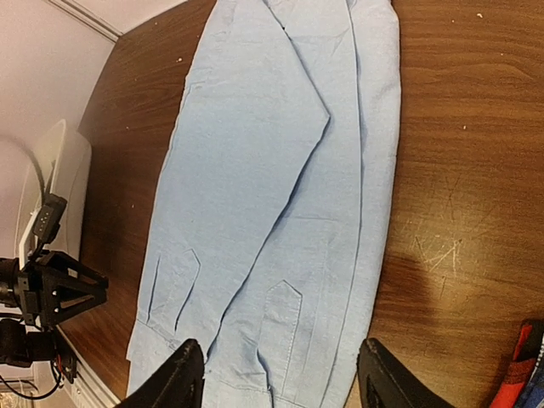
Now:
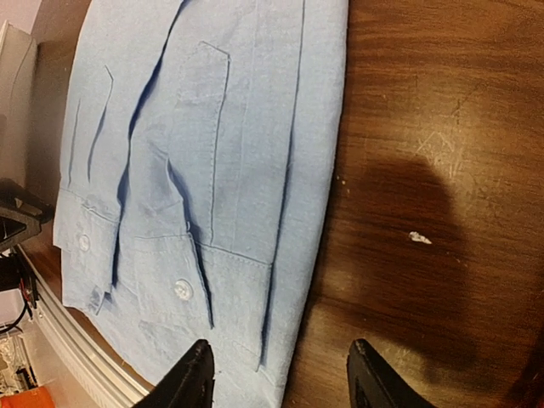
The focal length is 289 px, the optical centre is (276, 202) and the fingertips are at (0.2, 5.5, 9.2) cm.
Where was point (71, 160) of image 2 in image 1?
[151, 302]
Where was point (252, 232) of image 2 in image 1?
[307, 396]
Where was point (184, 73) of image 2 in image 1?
[270, 298]
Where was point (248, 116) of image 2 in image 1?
[313, 339]
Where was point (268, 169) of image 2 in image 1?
[321, 368]
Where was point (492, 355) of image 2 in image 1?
out of view
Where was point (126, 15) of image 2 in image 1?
[210, 212]
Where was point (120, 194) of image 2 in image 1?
[209, 351]
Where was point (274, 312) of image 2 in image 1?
out of view
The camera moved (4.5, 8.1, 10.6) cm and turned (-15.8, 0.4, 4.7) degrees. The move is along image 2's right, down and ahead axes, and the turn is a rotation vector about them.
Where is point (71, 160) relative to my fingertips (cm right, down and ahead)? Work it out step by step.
Same point in image 1: (151, 302)
Lens distortion: too large to triangulate
Depth by eye ≈ 21.2 cm
Right of the camera ≈ -18.3 cm
Down from the camera ≈ -3.8 cm
Offset = (right, down, depth) - fingertips = (-18.3, -3.8, 21.2) - (0.2, 5.5, 9.2) = (-18.5, -9.3, 12.0) cm
Between the fingers? no
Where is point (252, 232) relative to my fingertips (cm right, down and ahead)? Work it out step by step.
Same point in image 1: (307, 396)
Lens distortion: too large to triangulate
Depth by eye ≈ 12.3 cm
Right of the camera = (x - centre x) · depth / focal length = (252 - 276) · 12.3 / 289 = -1.0 cm
Down from the camera = (y - centre y) · depth / focal length = (232 - 202) · 12.3 / 289 = 1.3 cm
Offset = (right, down, depth) - fingertips = (-1.0, 1.3, 12.3) - (0.2, 5.5, 9.2) = (-1.2, -4.2, 3.1) cm
Between the fingers? no
